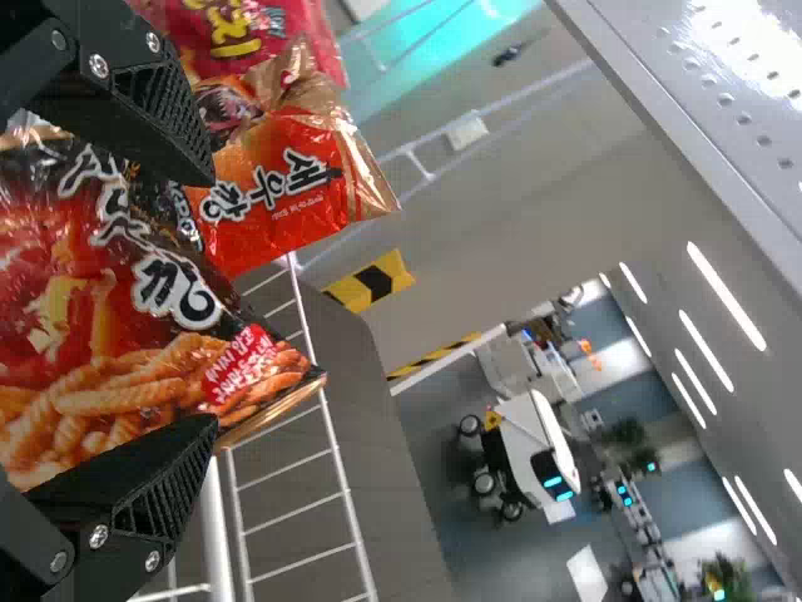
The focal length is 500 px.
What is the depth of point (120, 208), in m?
0.257
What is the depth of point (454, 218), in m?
1.572
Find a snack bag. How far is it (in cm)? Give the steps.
Position in the image: (298, 176)
Endpoints: (187, 194), (351, 123)
Span in pixels = √((351 − 187)² + (194 − 123)²) = 179 px
Physical span ≈ 12.2 cm
Distance = focal length × physical span ÷ span in pixels = 500 × 12.2 ÷ 179 = 34.1 cm
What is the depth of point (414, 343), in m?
2.057
